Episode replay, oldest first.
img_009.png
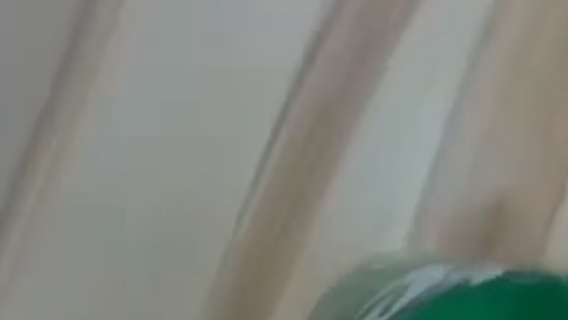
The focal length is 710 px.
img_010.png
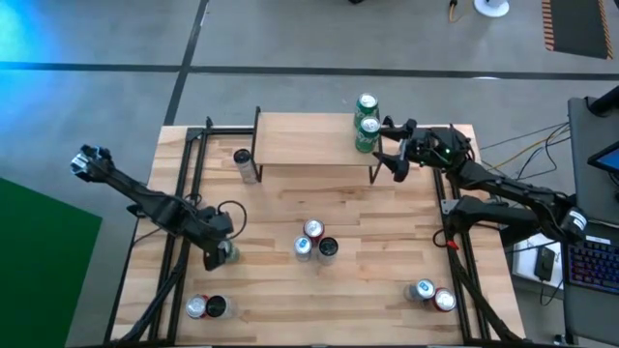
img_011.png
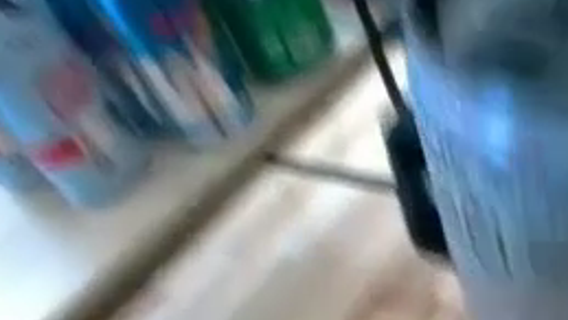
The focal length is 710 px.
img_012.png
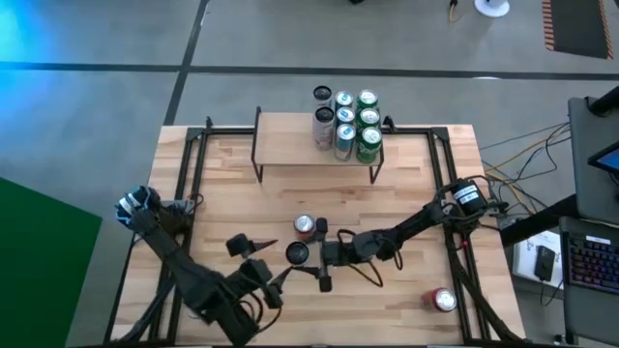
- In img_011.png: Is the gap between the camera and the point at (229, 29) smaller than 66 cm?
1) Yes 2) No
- 1) Yes
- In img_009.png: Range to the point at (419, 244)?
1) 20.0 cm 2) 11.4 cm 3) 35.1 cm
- 1) 20.0 cm
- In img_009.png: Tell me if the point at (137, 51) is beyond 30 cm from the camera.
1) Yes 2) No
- 2) No
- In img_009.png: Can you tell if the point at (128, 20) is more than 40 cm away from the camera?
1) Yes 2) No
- 2) No
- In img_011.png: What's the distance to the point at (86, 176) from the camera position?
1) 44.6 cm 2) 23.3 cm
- 1) 44.6 cm
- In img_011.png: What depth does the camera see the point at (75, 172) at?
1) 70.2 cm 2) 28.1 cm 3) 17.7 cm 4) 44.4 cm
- 4) 44.4 cm
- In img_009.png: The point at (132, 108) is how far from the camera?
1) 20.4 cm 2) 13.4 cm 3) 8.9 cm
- 1) 20.4 cm
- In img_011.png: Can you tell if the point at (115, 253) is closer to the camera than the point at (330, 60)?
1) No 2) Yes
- 2) Yes
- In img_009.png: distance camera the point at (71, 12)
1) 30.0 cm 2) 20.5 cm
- 2) 20.5 cm
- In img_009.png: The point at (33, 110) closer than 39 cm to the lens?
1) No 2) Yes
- 2) Yes
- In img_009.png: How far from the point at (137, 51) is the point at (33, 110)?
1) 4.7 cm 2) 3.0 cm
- 2) 3.0 cm
